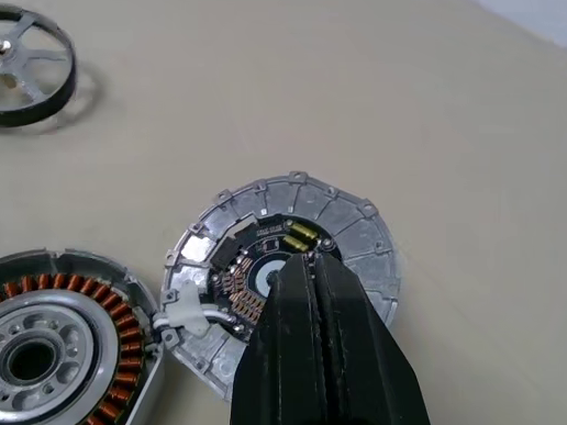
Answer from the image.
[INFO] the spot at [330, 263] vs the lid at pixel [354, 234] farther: lid at pixel [354, 234]
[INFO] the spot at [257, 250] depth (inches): 6
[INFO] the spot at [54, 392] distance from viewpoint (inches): 5
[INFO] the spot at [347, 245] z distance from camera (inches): 6
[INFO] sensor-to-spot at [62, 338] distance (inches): 6
